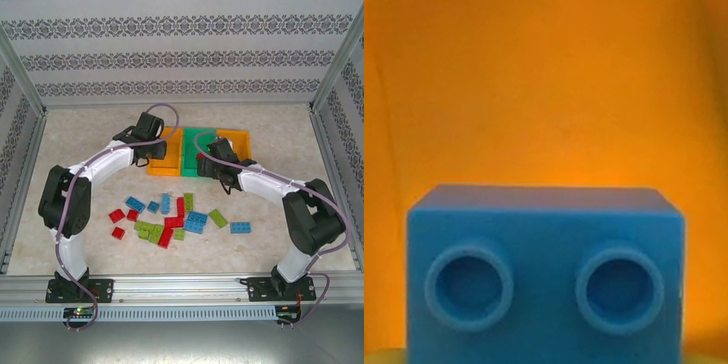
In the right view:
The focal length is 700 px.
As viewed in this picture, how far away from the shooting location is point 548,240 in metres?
0.08

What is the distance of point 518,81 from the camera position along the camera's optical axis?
207 millimetres

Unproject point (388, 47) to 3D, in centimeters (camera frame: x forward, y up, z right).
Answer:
(20.5, 4.0, -4.7)

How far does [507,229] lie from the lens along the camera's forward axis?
0.254 ft

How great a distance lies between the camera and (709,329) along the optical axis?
203 millimetres

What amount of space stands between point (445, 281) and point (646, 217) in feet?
0.08

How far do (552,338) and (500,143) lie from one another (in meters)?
0.13

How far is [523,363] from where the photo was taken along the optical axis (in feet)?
0.26

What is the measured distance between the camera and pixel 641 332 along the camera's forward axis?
7.8 centimetres

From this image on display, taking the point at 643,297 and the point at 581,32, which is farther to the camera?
the point at 581,32

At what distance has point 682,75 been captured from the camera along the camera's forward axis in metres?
0.21

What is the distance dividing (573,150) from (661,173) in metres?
0.03

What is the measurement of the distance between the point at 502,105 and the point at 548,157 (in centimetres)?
2.0

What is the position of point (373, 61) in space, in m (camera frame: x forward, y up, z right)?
(0.195, 0.034, -0.048)

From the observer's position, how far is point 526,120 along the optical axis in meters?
0.21

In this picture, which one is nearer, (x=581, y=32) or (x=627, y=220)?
(x=627, y=220)

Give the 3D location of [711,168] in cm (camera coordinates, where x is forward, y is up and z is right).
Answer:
(20.9, 0.4, 4.9)

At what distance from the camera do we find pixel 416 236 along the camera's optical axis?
77 mm
